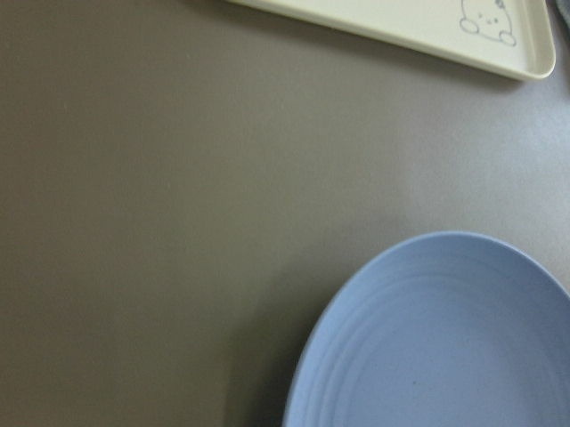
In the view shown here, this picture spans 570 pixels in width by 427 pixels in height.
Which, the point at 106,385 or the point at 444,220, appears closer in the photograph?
the point at 106,385

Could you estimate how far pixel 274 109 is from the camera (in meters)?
0.27

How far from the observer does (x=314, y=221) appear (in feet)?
0.85

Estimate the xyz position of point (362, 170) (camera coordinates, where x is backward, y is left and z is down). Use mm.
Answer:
(-282, -52, -31)

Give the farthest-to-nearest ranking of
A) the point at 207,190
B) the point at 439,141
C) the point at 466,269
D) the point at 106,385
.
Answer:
1. the point at 439,141
2. the point at 466,269
3. the point at 207,190
4. the point at 106,385

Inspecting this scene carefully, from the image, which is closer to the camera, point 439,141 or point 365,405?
point 365,405

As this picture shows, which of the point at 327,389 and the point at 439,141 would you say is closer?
the point at 327,389

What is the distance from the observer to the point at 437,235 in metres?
0.24

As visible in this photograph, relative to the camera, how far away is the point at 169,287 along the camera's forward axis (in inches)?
8.54

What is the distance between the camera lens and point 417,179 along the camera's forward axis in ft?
0.97

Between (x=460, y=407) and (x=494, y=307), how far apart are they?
0.222 ft

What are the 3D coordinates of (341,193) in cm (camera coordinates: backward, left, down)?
(-27.1, -3.7, -1.5)

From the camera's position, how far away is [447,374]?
0.25 metres

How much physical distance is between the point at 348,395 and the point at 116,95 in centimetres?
21.1

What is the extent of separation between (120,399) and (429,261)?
184 mm

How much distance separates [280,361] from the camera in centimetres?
22.6

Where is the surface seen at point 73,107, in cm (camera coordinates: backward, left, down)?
(-22.5, 11.5, -5.9)

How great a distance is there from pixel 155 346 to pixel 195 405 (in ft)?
0.12

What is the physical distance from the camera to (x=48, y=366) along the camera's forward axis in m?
0.19

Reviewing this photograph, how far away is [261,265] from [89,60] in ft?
0.50

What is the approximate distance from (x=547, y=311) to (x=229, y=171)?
0.740 feet

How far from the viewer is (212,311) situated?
0.726 feet

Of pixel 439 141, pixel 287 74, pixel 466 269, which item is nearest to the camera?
pixel 466 269
